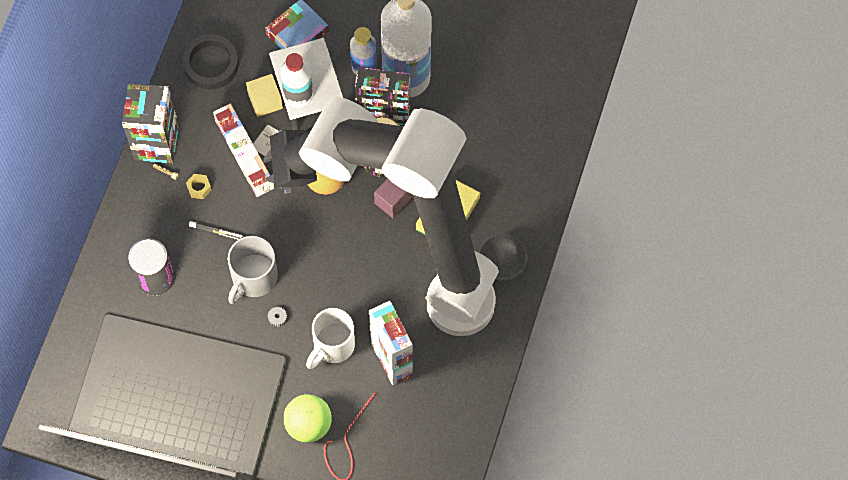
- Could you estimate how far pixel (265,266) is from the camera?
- Estimated at 3.55 metres.
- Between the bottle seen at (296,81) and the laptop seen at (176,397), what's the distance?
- 0.58 metres
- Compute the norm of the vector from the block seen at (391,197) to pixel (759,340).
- Estimated: 1.16 metres.
